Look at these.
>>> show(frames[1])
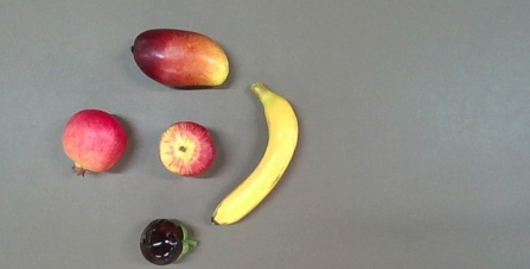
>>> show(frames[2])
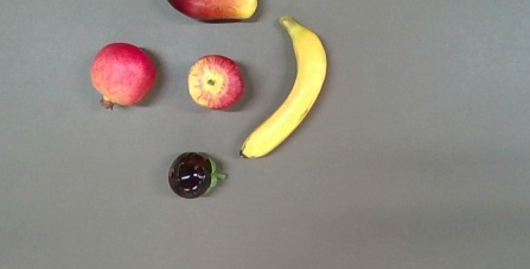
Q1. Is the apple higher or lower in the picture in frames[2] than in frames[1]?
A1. higher

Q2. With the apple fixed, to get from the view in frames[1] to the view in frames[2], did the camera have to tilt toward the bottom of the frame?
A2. yes

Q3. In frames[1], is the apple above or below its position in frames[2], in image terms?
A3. below

